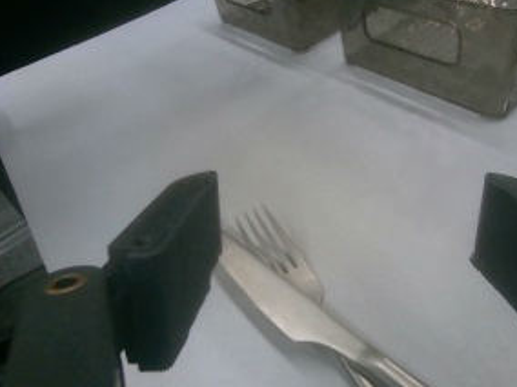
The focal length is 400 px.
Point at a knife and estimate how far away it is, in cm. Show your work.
Pixel: (303, 320)
Edges: (301, 342), (324, 312)
Apparent size = sqrt((324 - 301)**2 + (342 - 312)**2) = 38 px
Actual size ~ 1.7 cm
Depth = focal length * actual size / apparent size = 400 * 1.7 / 38 = 17.9 cm
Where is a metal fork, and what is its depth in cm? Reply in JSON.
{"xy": [272, 246], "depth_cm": 22.6}
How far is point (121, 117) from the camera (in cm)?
35.2
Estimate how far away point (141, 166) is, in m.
0.30
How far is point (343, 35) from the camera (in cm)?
33.3
